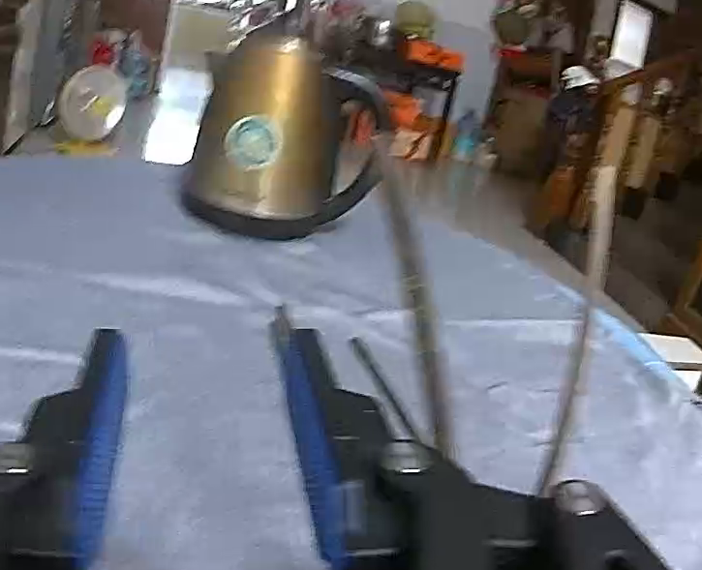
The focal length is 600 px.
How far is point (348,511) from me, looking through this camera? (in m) 0.080 m
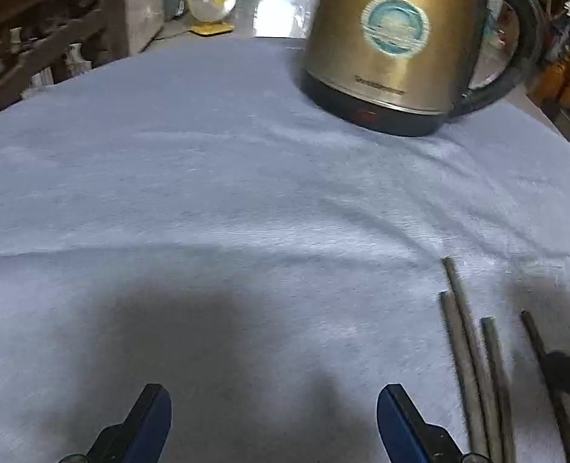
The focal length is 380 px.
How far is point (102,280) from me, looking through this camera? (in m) 0.192 m
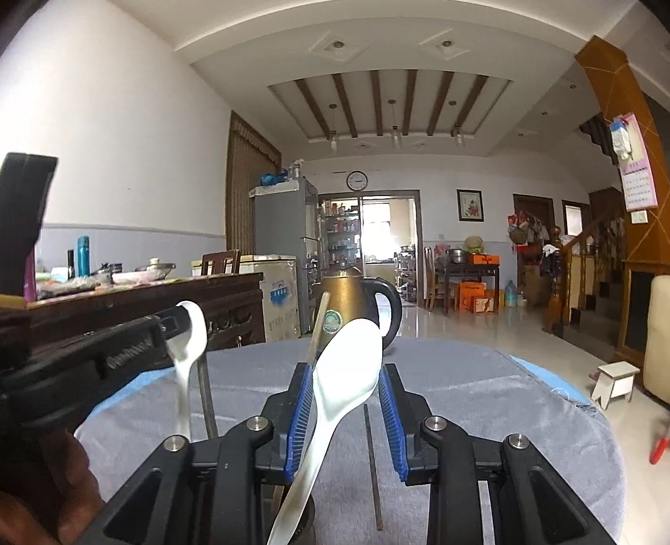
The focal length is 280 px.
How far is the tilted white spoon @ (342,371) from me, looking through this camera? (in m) 0.124 m
